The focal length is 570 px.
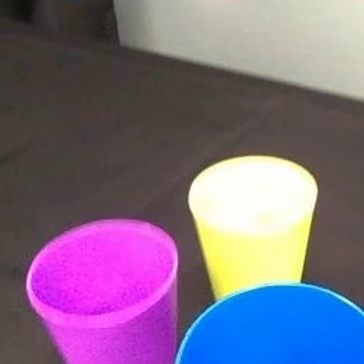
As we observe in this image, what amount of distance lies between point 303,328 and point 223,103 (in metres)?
0.41

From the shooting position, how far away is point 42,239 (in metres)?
0.41

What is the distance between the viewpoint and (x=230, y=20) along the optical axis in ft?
3.09

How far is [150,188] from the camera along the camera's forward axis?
17.64 inches

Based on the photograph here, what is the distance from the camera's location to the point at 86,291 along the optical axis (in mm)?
281

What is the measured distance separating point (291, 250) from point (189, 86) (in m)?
0.37

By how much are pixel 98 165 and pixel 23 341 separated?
190 mm

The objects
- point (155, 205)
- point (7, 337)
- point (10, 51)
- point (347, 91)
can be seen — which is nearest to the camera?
point (7, 337)

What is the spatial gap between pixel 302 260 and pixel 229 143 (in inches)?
8.65

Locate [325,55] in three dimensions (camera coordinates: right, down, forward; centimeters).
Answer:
(21.8, -19.1, 84.9)

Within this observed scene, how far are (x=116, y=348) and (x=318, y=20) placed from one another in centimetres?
71.2

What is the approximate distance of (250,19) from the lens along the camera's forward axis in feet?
3.00

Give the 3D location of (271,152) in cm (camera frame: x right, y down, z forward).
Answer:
(7.5, -2.5, 47.6)

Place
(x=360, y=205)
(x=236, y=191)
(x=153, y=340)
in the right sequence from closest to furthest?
(x=153, y=340)
(x=236, y=191)
(x=360, y=205)

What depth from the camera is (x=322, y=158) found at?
46.1cm

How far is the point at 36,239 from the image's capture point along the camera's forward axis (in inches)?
16.04

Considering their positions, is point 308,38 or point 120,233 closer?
point 120,233

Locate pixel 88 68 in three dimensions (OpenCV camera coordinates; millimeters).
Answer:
(-105, -129, 673)

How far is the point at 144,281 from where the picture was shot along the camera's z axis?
0.924 ft

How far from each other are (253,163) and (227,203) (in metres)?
0.03

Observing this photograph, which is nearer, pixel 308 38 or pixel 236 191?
pixel 236 191

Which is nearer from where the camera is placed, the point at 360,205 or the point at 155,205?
the point at 360,205

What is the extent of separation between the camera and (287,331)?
0.17m
